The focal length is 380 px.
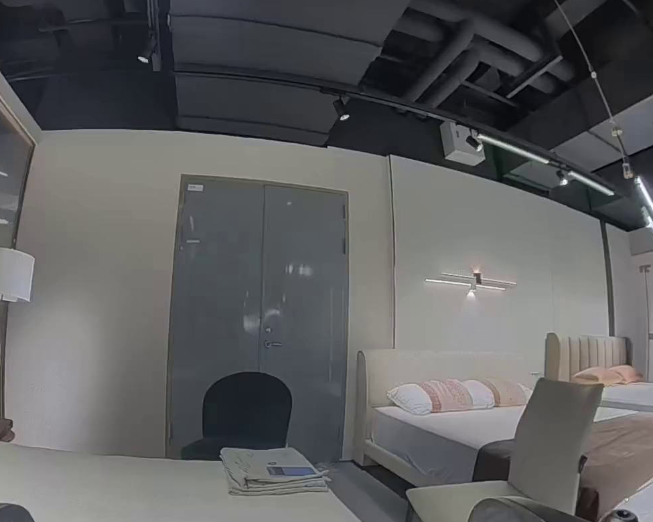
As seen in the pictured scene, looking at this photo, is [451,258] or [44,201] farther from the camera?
[451,258]

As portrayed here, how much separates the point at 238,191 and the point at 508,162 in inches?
123.66

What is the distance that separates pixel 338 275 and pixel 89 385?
7.321ft

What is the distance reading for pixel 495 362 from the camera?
10.947 feet

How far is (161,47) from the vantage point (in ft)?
7.11

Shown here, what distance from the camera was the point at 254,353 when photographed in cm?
289.6

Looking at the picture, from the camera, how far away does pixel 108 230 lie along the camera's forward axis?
2.71 meters

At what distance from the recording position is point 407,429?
2.29 metres

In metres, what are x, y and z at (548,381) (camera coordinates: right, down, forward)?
(0.880, 0.426, 1.288)

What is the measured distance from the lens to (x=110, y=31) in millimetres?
2814

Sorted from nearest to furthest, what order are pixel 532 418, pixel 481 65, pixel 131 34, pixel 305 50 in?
pixel 532 418 < pixel 305 50 < pixel 131 34 < pixel 481 65

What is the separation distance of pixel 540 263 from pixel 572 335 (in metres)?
0.98

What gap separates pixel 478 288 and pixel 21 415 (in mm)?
4302

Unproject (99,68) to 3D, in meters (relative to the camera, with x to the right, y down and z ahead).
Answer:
(-2.041, -1.943, 2.930)

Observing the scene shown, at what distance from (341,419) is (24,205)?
10.848 feet

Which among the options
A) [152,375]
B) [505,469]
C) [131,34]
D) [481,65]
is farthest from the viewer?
[481,65]

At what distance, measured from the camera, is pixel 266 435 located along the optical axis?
5.909ft

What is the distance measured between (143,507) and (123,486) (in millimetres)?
159

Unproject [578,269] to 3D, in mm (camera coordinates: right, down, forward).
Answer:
(3286, -13, 4335)

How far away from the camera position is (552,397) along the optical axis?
1.18 m

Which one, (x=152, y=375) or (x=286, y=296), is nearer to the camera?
(x=152, y=375)

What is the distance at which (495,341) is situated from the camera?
3.65m

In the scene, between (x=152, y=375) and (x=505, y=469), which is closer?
(x=505, y=469)
